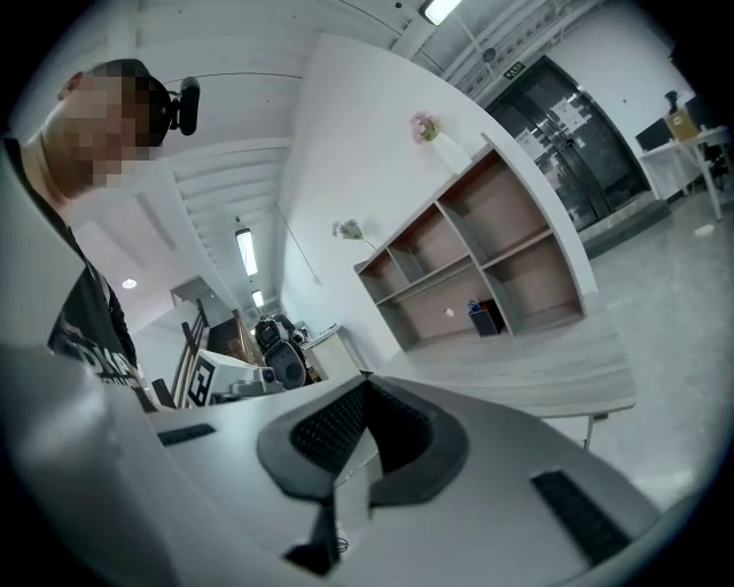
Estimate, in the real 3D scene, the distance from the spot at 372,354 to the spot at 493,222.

Somewhere around 1.43 metres.

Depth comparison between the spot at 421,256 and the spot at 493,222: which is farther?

the spot at 421,256

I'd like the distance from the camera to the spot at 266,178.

Looks like 1.59 metres.

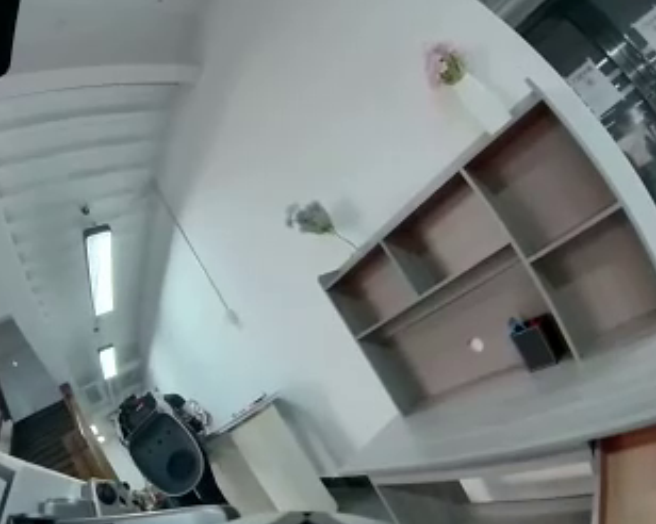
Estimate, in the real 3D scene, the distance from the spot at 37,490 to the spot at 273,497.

Somewhere around 1.40 metres.

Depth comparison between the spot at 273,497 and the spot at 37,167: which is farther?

the spot at 37,167

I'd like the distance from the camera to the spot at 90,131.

Looks like 1.67 metres.

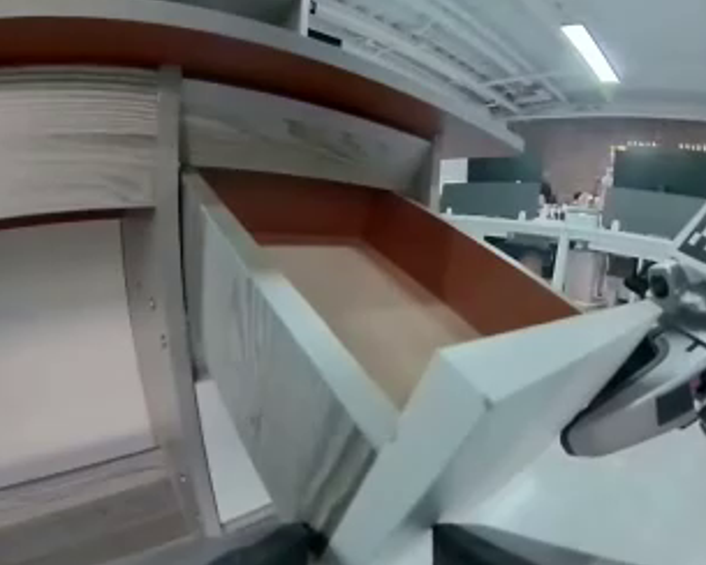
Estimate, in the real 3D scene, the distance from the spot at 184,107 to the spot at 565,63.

Somewhere around 6.02 metres.

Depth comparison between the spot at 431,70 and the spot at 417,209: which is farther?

the spot at 431,70

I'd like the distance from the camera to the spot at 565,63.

Looks like 4.30 metres.

